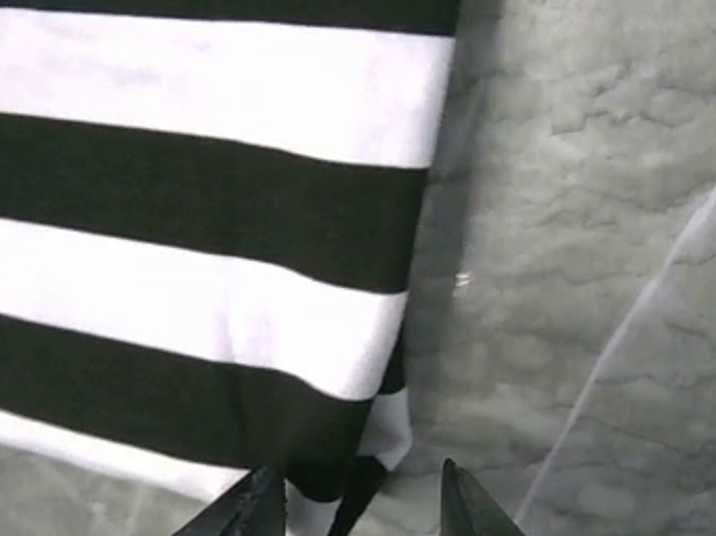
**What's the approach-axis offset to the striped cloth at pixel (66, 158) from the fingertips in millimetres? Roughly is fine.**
48 millimeters

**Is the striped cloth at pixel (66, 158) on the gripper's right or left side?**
left

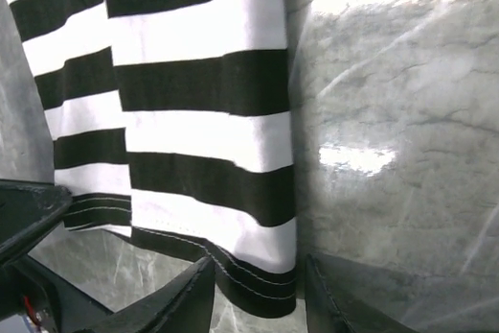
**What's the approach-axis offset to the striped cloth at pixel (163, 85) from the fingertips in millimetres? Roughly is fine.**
62 millimeters

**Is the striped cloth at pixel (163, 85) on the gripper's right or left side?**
left

